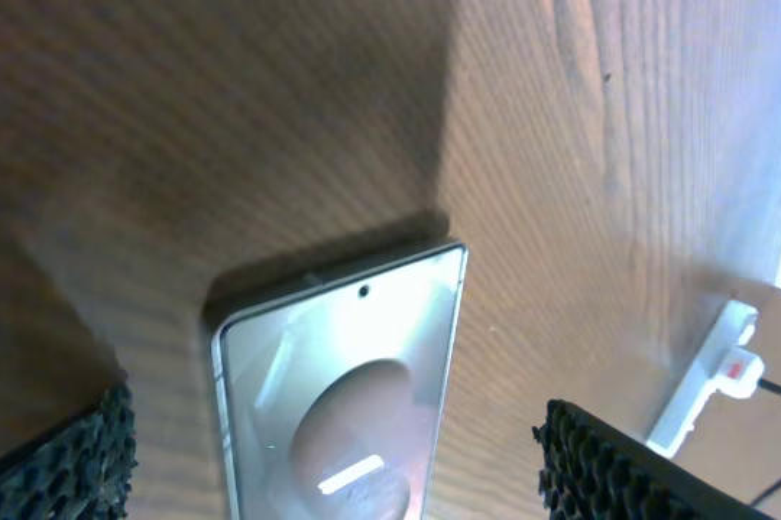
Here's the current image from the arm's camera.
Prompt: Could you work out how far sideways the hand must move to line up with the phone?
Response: 0.4 centimetres to the left

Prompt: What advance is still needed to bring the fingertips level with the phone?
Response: 2.9 centimetres

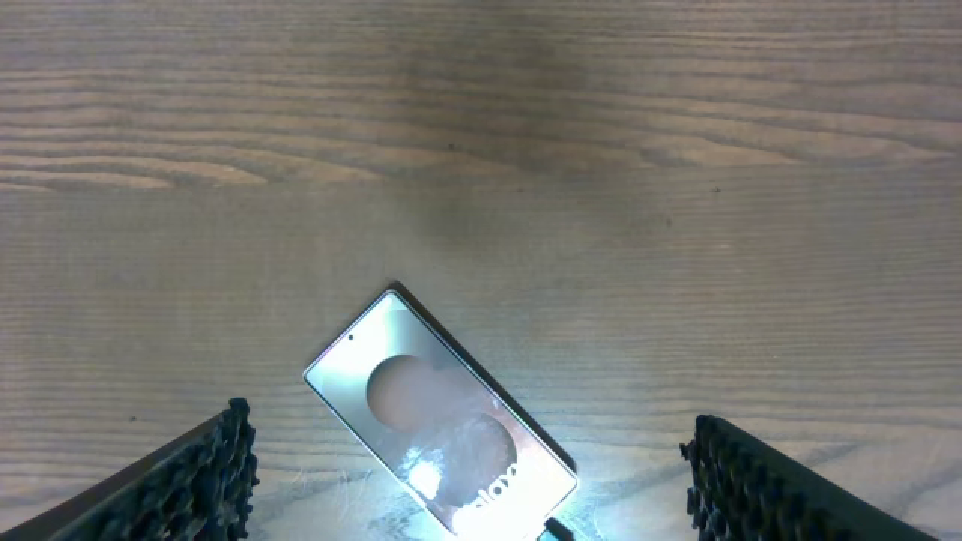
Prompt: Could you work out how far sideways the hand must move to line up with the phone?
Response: 4.0 centimetres to the left

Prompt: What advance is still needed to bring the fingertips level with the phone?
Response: 16.2 centimetres

